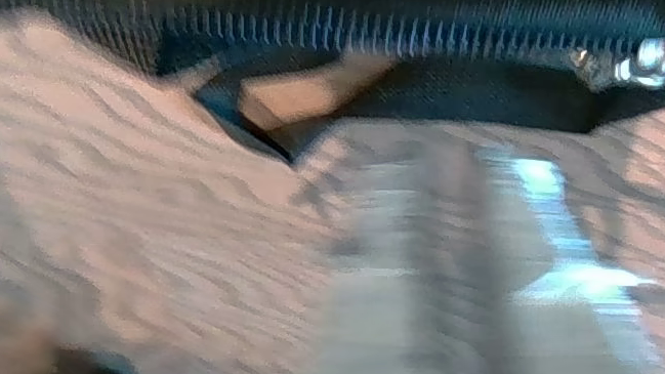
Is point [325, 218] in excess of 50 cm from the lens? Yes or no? No.
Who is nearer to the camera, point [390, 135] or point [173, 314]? Point [390, 135], it seems.
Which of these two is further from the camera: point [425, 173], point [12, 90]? That's point [12, 90].
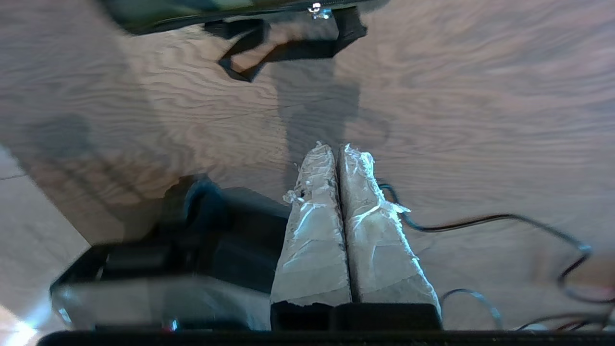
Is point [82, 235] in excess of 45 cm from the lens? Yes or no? Yes.
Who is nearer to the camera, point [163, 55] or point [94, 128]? Point [163, 55], it seems.
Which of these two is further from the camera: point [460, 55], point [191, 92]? That's point [191, 92].
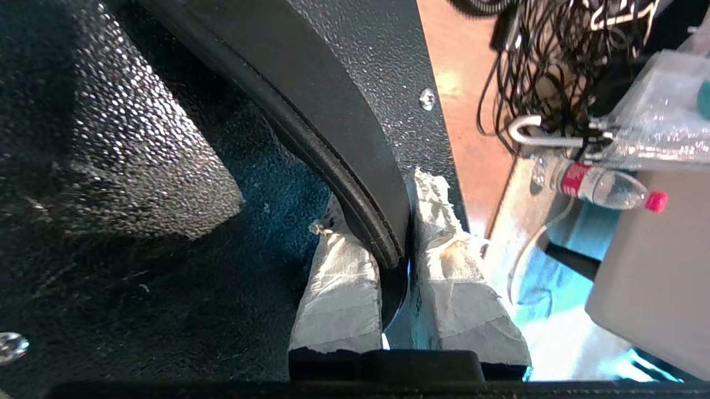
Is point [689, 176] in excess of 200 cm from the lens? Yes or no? No.
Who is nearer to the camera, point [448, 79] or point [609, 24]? Point [448, 79], it seems.
